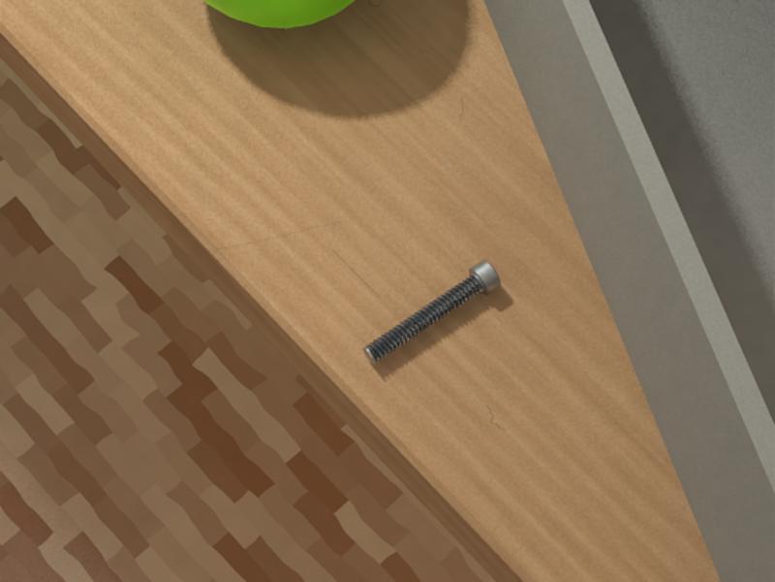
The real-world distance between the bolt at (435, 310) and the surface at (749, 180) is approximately ten centimetres.
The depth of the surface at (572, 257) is forty-nine centimetres.
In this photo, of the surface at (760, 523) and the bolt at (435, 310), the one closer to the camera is the surface at (760, 523).
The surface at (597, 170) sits forty-five centimetres from the camera.
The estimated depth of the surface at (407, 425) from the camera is forty-seven centimetres.
